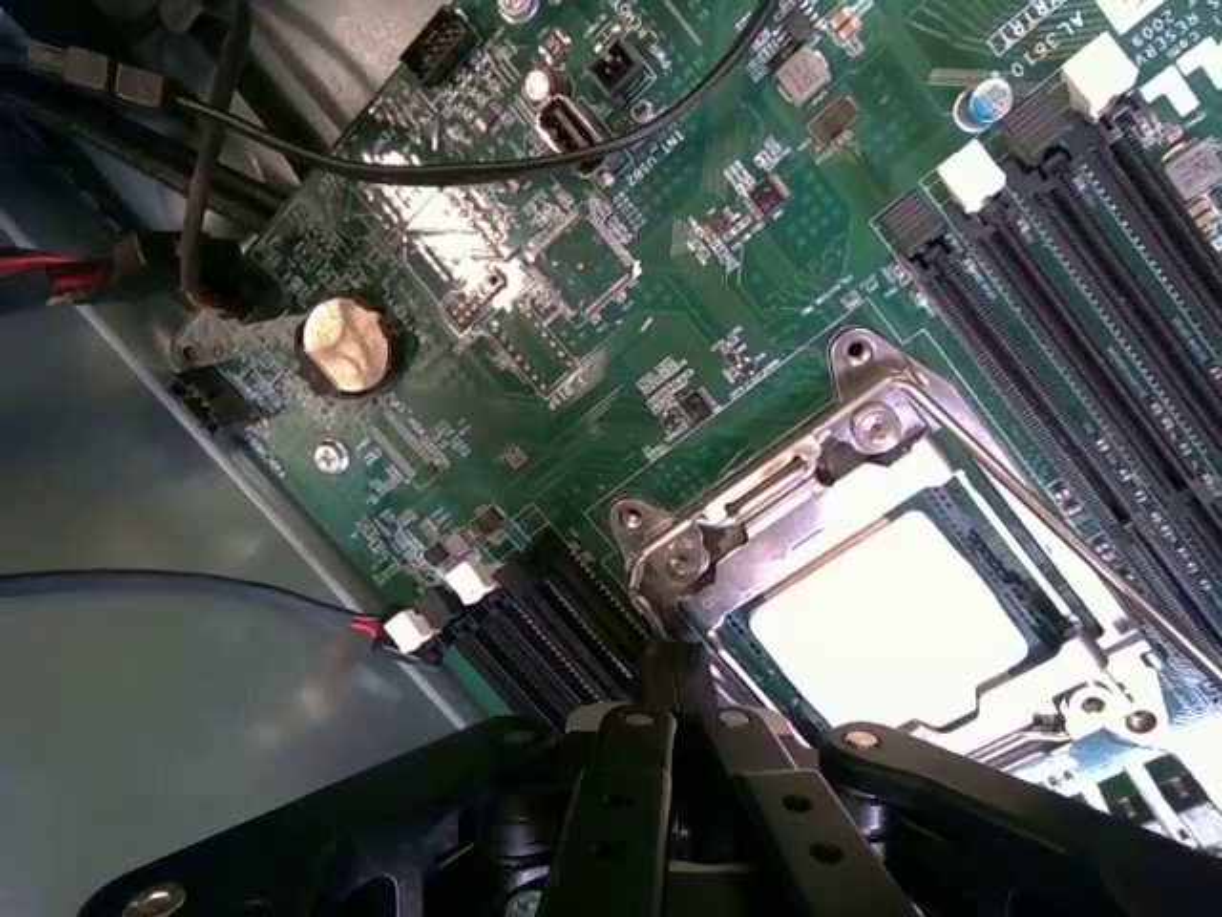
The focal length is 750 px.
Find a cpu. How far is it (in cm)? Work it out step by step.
Location: (888, 619)
Endpoints: (806, 699), (980, 577)
Apparent span = √((980 − 806)² + (699 − 577)²) = 213 px
Actual span ≈ 4.3 cm
Distance from the camera = focal length × actual span ÷ apparent span = 750 × 4.3 ÷ 213 = 15.1 cm
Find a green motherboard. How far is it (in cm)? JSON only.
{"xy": [573, 266], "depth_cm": 14.8}
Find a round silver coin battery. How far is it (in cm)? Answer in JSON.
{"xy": [350, 342], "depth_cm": 15.8}
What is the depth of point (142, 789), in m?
0.119
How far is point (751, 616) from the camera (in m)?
0.154
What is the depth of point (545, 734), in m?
0.105
